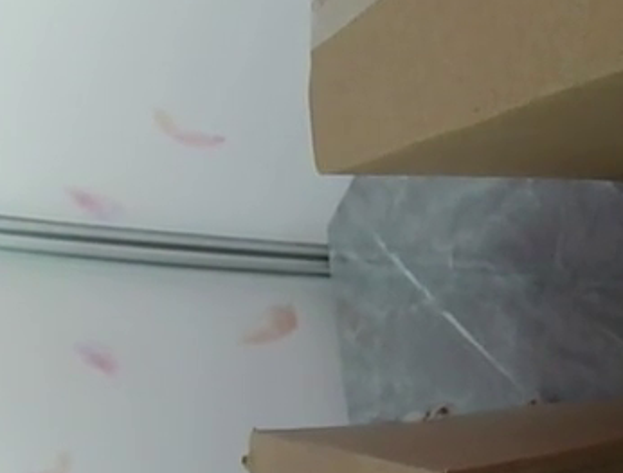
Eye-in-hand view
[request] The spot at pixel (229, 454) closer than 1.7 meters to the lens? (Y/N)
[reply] Y
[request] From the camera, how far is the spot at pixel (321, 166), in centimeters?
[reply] Close to 29.2 centimeters.
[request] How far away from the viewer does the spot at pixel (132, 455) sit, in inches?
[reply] 29.5 inches from the camera.
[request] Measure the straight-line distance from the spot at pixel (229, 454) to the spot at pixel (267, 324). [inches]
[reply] approx 6.2 inches
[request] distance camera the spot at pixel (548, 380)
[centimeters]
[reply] That's 41.6 centimeters.
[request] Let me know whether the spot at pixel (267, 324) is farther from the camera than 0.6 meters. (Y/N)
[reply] Y
